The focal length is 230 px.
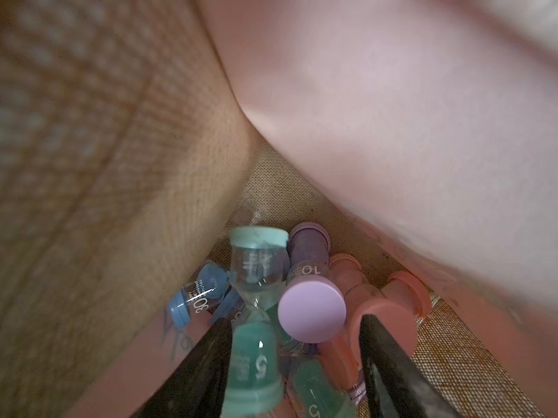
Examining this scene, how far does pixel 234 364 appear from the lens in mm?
126

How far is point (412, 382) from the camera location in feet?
0.194

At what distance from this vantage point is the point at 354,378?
0.458 ft

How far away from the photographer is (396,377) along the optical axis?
63mm

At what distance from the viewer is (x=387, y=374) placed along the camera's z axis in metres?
0.066

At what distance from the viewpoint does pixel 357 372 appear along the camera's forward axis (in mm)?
141

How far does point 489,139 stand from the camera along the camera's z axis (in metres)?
0.048

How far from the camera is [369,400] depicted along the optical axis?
80mm
